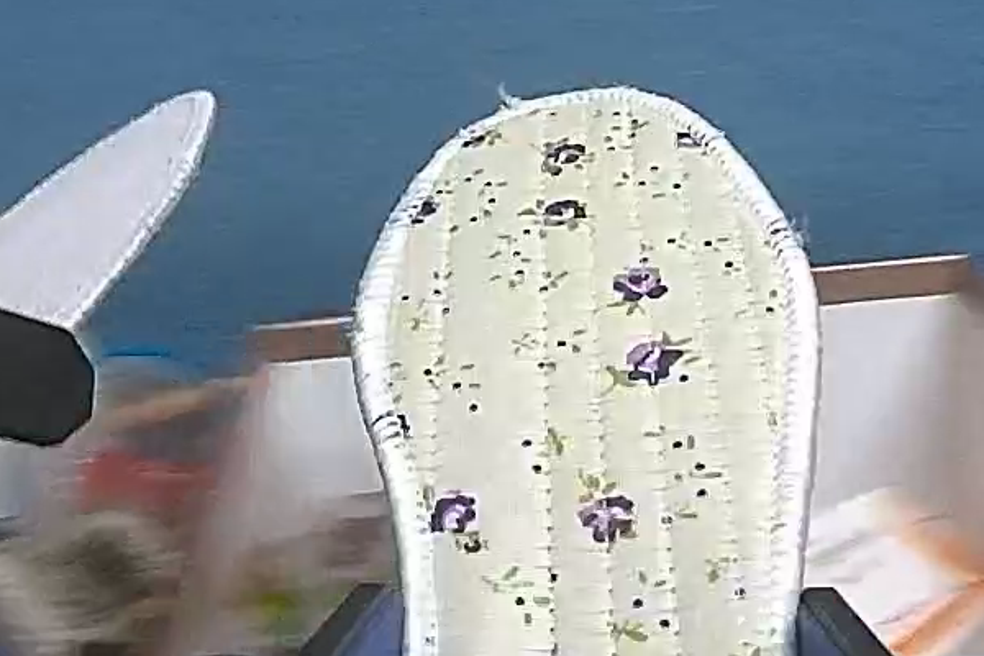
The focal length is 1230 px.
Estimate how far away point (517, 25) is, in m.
0.450
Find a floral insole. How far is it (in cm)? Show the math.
Position in the image: (586, 317)
Opposite edges: (393, 522), (803, 515)
Apparent span = sqrt((803 - 393)**2 + (522 - 515)**2) = 410 px
True span ~ 4.9 cm
Distance = focal length * true span / apparent span = 1230 * 4.9 / 410 = 14.7 cm
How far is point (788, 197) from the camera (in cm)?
46.1
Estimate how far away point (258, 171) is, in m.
0.445
